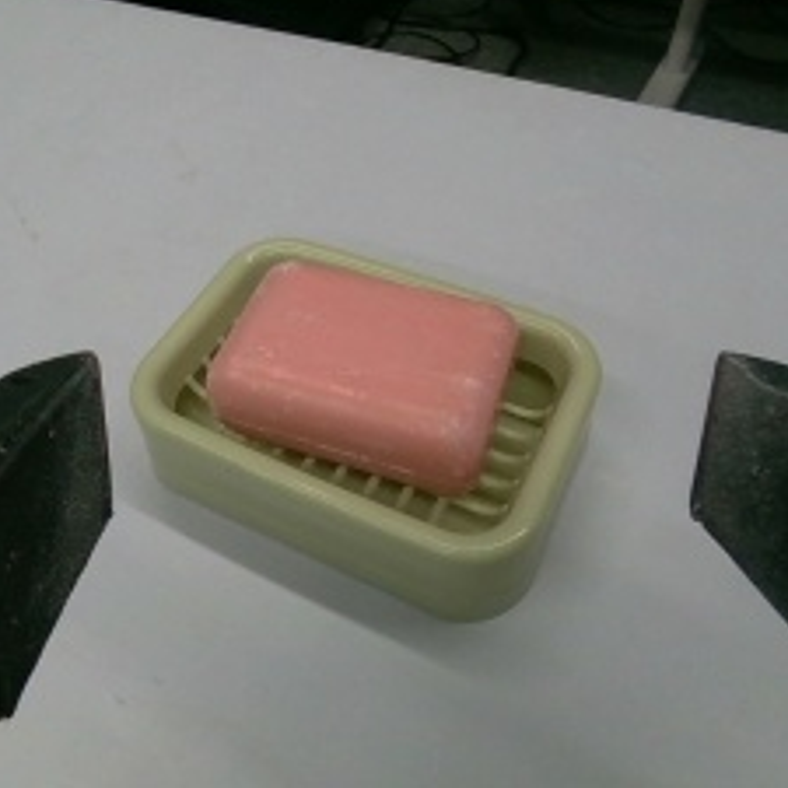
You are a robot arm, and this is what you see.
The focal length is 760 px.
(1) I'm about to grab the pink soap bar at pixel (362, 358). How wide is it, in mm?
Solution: That'd be about 74 millimeters.
